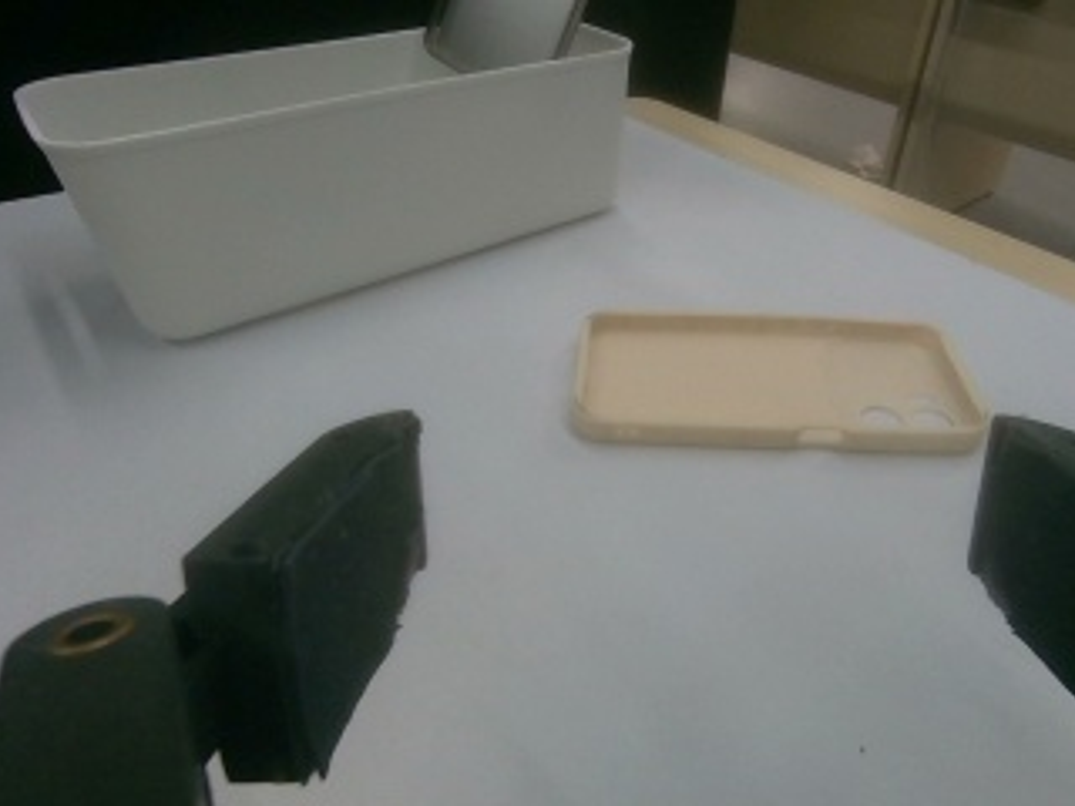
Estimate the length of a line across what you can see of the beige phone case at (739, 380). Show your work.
Real size ~ 16.8 cm
Endpoints: (579, 376), (972, 387)
Apparent size = sqrt((972 - 579)**2 + (387 - 376)**2) = 393 px
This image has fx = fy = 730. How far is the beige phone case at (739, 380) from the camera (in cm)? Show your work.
Distance = focal length * real size / apparent size = 730 * 16.8 / 393 = 31.2 cm
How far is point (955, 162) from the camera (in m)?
1.929
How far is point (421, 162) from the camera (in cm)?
34.7
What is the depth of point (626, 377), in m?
0.319
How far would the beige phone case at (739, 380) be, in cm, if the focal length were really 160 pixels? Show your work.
Distance = focal length * real size / apparent size = 160 * 16.8 / 393 = 6.8 cm
